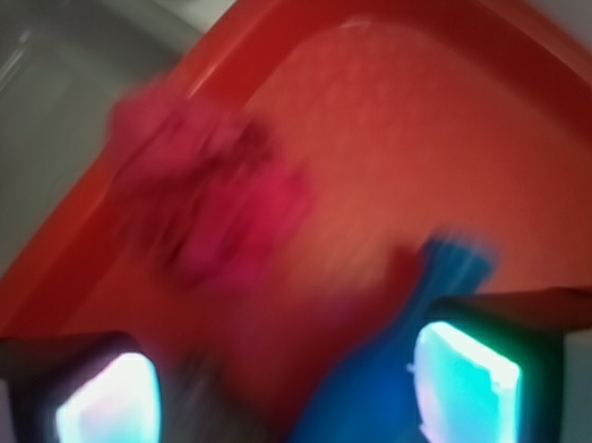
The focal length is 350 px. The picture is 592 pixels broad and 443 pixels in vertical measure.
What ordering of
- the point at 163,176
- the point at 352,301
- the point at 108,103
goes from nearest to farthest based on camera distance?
the point at 163,176, the point at 352,301, the point at 108,103

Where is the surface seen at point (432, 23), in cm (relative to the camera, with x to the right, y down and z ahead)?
(4.4, -6.4, 11.2)

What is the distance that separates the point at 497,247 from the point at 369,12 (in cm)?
8.6

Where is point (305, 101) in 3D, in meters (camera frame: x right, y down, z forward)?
(0.003, -0.038, 0.112)

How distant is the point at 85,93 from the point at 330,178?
0.473ft

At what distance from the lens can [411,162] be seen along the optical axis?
0.110 m

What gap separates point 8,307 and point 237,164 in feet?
0.240

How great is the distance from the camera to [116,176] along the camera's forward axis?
3.00 inches

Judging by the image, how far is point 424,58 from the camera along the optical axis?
0.374 ft

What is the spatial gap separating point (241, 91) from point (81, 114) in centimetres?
11.4

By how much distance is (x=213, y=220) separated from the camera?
0.076 metres

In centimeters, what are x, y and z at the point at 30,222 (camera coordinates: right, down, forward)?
(-13.4, 0.0, 16.8)

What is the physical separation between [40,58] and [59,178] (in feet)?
0.217

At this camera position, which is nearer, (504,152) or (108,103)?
(504,152)

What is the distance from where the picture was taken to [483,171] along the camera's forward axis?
0.358 feet

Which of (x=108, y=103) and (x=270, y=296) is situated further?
(x=108, y=103)

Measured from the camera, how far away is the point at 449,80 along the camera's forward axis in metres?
0.113

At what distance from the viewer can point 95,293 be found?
0.340ft

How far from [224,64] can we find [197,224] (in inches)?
2.04

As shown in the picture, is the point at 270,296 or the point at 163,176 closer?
the point at 163,176

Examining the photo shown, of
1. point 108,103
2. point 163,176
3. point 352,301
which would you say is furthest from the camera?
point 108,103

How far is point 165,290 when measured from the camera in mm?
104

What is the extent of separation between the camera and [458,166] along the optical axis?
0.358 feet
